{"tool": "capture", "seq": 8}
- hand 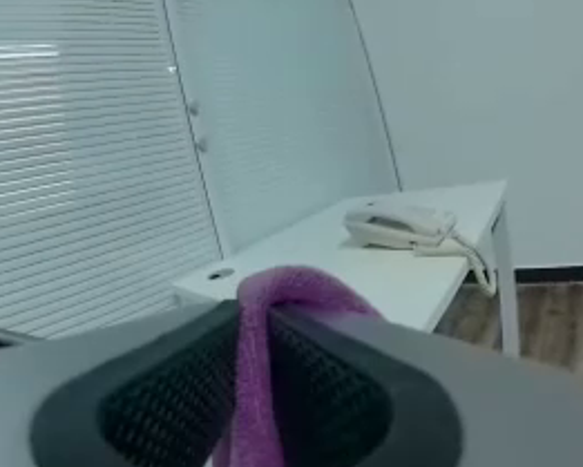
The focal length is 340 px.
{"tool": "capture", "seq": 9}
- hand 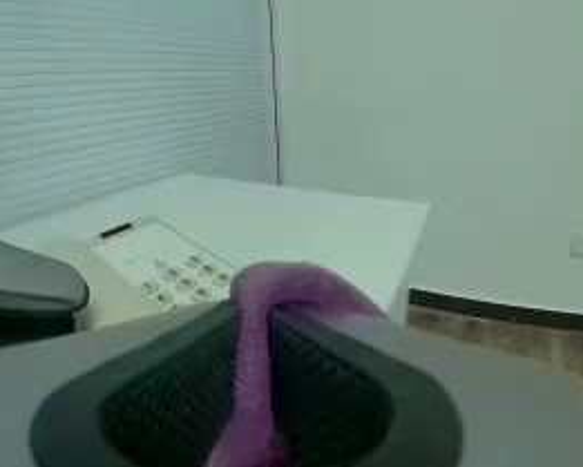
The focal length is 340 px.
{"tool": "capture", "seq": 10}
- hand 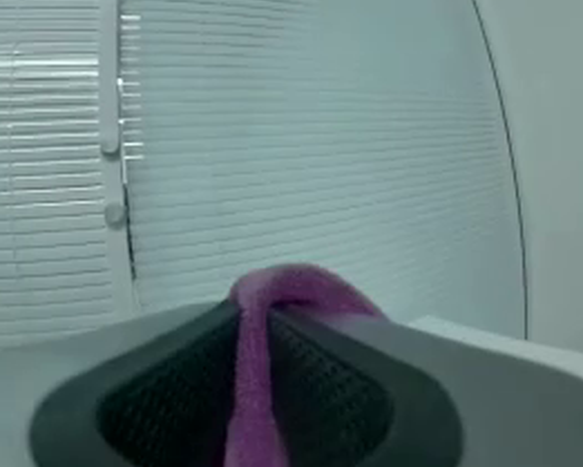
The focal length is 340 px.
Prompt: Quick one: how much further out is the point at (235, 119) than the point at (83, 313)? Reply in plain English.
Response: Compared with the point at (83, 313), the point at (235, 119) is farther from the lens by 8.3 cm.

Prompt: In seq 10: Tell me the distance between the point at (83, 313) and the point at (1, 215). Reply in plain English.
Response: The Euclidean distance from the point at (83, 313) to the point at (1, 215) measures 20.8 cm.

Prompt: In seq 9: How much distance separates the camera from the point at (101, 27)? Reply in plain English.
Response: Seen from the camera, the point at (101, 27) lies at a depth of 57.1 cm.

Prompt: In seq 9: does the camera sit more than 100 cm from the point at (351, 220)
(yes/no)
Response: No.

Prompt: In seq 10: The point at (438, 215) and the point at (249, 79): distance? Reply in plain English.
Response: In the real scene, the point at (438, 215) and the point at (249, 79) are separated by 58.3 cm, point to point.

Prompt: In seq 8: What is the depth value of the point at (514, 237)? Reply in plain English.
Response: The depth of the point at (514, 237) is 168.5 cm.

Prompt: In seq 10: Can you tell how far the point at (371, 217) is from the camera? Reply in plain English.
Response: The estimated depth of the point at (371, 217) from the camera is 75.0 cm.

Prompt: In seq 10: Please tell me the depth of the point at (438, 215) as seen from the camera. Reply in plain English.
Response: The point at (438, 215) appears at a camera distance of 85.3 cm.

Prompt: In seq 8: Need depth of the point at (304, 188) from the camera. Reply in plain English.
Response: From the look of it, the point at (304, 188) is 125.2 cm from the camera.

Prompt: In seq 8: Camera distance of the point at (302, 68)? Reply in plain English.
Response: The distance between the lens and the point at (302, 68) is 124.3 cm.

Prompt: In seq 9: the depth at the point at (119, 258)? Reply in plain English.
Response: In camera coordinates, the point at (119, 258) has a depth of 31.5 cm.

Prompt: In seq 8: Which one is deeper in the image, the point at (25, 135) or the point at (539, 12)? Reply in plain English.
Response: Given the point at (539, 12) and the point at (25, 135), the farther one from the lens is the point at (539, 12).

